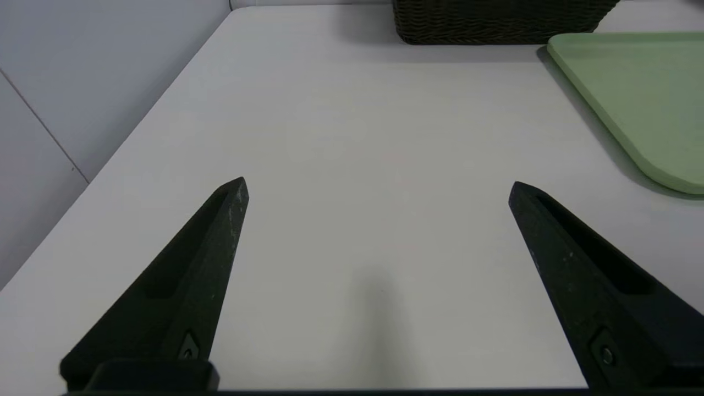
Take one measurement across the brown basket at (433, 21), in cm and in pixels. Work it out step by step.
True size ≈ 23.6 cm
Opposite edges: (395, 22), (598, 22)
Size in pixels = 598 - 395 = 203 px
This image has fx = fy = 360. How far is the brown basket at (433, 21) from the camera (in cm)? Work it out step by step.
Distance from the camera = focal length * true size / size in pixels = 360 * 23.6 / 203 = 41.9 cm
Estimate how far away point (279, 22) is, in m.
0.508
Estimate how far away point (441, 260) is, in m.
0.217
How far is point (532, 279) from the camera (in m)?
0.206
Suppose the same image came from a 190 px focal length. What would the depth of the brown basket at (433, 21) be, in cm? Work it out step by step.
Distance from the camera = focal length * true size / size in pixels = 190 * 23.6 / 203 = 22.1 cm
